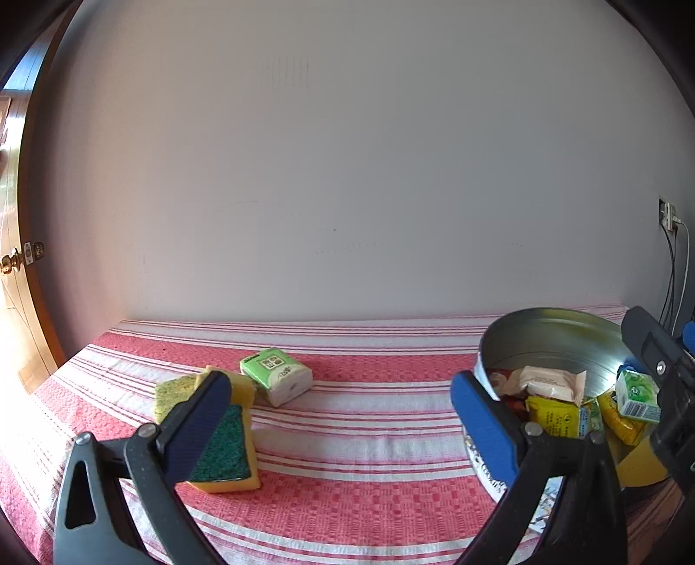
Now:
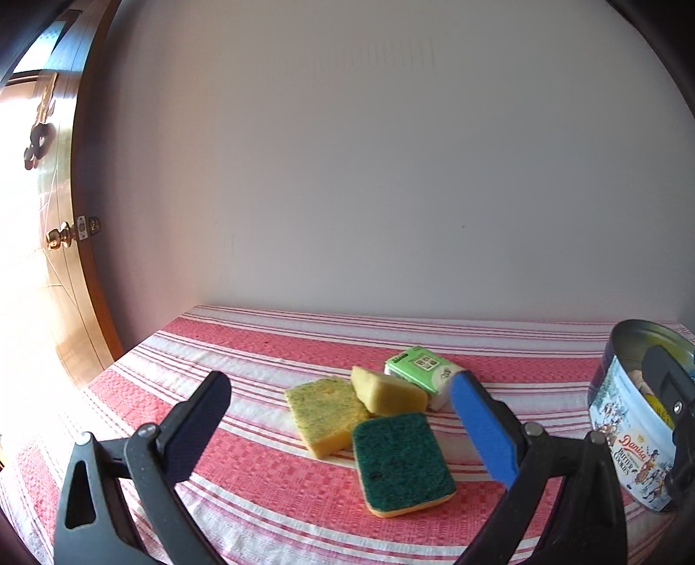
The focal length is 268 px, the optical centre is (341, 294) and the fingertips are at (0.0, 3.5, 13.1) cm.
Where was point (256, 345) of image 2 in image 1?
[156, 352]
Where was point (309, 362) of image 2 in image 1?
[190, 365]
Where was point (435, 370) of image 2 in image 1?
[277, 368]
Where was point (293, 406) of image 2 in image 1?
[157, 397]
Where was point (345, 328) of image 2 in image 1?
[231, 334]
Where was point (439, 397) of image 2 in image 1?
[274, 393]
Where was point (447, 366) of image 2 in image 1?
[290, 365]
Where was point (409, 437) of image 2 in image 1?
[221, 423]
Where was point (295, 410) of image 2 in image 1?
[157, 400]
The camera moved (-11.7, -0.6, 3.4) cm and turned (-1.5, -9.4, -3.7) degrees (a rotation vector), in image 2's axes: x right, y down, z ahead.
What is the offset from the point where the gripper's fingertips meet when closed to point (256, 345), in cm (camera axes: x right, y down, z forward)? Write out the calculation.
Same point in image 1: (156, 352)
Lens distortion: too large to triangulate
Estimated depth ≈ 34.3 cm
Right of the camera ≈ -11.5 cm
Down from the camera ≈ 6.8 cm
From the fingertips = (right, down, depth) - fingertips = (-11.5, 6.8, 34.3) - (0.0, 3.5, 13.1) = (-11.5, 3.3, 21.2) cm
Between the fingers? no
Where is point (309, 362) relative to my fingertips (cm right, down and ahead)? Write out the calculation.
Same point in image 1: (190, 365)
Lens distortion: too large to triangulate
Estimated depth ≈ 30.6 cm
Right of the camera ≈ -3.8 cm
Down from the camera ≈ 8.0 cm
From the fingertips = (right, down, depth) - fingertips = (-3.8, 8.0, 30.6) - (0.0, 3.5, 13.1) = (-3.8, 4.5, 17.5) cm
Between the fingers? no
